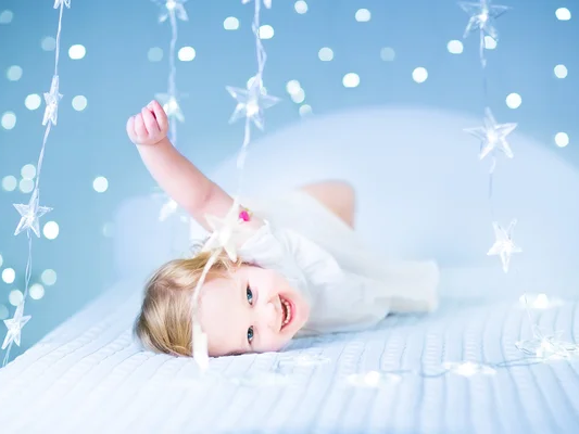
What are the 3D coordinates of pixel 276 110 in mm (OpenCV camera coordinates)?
(-37, -303, 2362)

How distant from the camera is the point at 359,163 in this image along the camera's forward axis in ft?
7.82

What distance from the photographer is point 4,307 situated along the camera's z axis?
2126 millimetres

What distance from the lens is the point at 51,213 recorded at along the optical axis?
226 centimetres

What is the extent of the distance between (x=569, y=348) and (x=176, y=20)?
56.6 inches

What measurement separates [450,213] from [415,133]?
24 cm

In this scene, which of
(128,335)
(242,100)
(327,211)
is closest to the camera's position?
(242,100)

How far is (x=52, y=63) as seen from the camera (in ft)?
7.34

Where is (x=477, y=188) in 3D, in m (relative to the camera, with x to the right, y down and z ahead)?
(0.53, -0.08, 2.34)

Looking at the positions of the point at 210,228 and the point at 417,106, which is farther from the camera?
the point at 417,106

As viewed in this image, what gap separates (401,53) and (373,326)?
3.13ft

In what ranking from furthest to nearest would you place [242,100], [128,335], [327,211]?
[327,211] → [128,335] → [242,100]

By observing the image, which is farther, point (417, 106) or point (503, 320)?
point (417, 106)

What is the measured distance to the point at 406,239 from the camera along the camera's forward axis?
7.76 ft

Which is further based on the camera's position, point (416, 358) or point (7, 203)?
point (7, 203)

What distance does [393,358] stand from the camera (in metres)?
1.36

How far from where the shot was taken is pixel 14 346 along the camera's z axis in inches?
81.1

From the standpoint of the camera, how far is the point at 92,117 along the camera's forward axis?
2301 mm

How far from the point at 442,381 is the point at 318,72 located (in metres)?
1.32

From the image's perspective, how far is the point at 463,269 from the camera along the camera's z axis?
2156mm

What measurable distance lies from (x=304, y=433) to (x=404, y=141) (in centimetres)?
146

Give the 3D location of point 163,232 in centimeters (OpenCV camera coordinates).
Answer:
(-36, 4, 236)

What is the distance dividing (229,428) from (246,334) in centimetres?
38
